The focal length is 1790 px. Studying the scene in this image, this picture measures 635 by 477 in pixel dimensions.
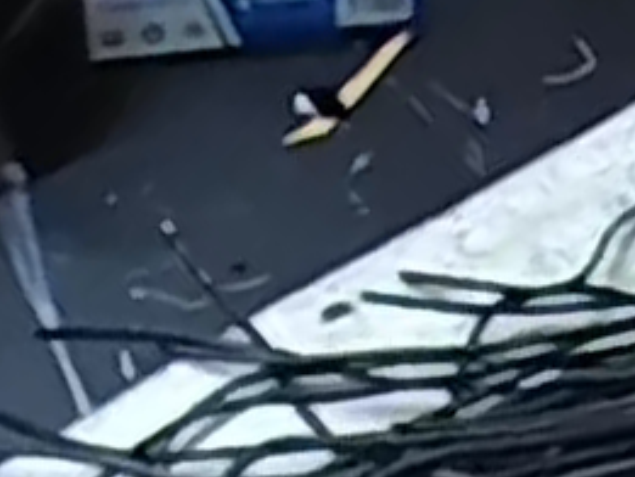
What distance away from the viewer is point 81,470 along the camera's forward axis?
0.37m

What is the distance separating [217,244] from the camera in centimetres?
47.2

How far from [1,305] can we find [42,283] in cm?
1.2

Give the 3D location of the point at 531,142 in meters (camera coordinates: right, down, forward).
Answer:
(0.062, -0.028, 0.516)

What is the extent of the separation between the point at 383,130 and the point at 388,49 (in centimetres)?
3.3

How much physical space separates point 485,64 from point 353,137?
54 mm

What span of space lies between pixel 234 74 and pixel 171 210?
65 millimetres

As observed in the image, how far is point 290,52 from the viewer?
1.761 ft

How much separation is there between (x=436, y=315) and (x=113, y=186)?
120 millimetres

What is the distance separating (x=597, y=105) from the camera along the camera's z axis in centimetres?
52.7

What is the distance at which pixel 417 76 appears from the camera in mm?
527

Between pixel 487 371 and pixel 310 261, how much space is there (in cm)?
8.5

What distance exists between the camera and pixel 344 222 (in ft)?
1.58

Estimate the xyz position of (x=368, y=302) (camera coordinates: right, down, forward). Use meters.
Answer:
(0.012, 0.015, 0.412)

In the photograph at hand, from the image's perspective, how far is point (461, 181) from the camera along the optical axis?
1.617 feet

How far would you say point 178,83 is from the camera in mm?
529

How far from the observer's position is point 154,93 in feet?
1.73

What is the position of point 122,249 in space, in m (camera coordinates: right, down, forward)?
(-0.050, 0.003, 0.468)
